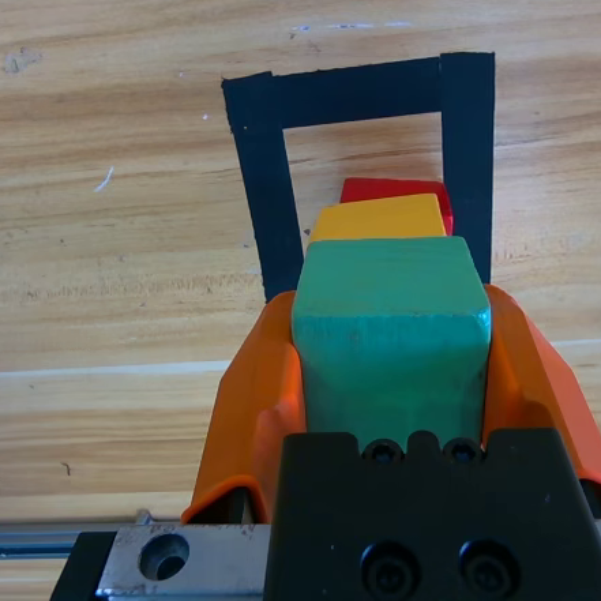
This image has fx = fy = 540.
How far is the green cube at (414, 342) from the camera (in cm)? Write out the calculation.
True size ≈ 4.0 cm
Edge pixels: (296, 347), (490, 340)
Size in the image = √((490 − 296)² + (347 − 340)²) = 194 px
Depth = focal length × true size / size in the image = 540 × 4.0 / 194 = 11.1 cm
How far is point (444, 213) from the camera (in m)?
0.204
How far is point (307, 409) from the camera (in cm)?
12.1
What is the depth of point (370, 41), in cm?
19.4
